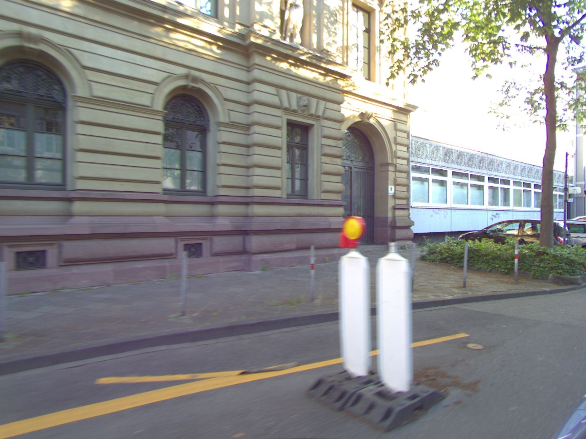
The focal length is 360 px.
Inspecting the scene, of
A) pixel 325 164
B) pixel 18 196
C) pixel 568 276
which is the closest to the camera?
pixel 18 196

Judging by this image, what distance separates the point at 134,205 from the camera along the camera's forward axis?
7.98 meters

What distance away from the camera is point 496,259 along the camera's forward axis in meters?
9.87

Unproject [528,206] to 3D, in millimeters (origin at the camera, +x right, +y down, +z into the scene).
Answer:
(15475, -849, 23376)

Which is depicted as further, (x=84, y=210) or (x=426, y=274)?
(x=426, y=274)

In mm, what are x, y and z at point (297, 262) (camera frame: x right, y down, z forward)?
(131, 1118, 9917)

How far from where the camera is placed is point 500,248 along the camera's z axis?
10.1m

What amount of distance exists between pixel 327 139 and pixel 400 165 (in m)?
4.91

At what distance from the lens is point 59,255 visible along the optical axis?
7.14 metres

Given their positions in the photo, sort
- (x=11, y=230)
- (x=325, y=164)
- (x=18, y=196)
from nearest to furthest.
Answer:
(x=11, y=230)
(x=18, y=196)
(x=325, y=164)

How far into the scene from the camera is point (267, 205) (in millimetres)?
9656

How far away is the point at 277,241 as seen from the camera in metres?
9.70

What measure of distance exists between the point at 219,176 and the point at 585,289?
8865mm

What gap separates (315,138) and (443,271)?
5117 millimetres

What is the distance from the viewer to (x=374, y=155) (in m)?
14.8

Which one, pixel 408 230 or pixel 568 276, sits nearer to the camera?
pixel 568 276

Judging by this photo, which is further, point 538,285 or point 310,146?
point 310,146

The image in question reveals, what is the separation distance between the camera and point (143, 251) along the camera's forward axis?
7937 mm

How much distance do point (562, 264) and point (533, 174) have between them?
1786 cm

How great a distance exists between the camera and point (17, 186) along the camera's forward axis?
7.24 m

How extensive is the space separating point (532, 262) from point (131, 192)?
9820mm

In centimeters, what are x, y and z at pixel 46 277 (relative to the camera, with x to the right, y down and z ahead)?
(-457, 103, 692)

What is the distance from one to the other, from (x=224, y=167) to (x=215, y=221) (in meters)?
1.35
